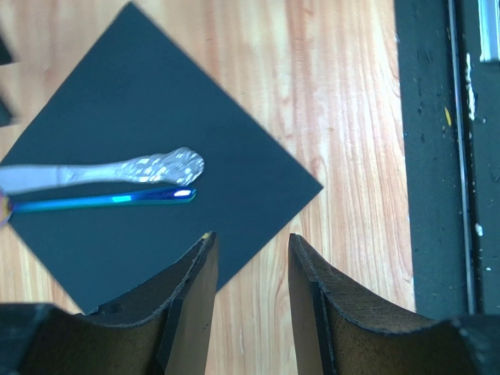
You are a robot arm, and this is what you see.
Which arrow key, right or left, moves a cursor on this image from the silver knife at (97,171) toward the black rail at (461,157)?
right
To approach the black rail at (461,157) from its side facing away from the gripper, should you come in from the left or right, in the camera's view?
right
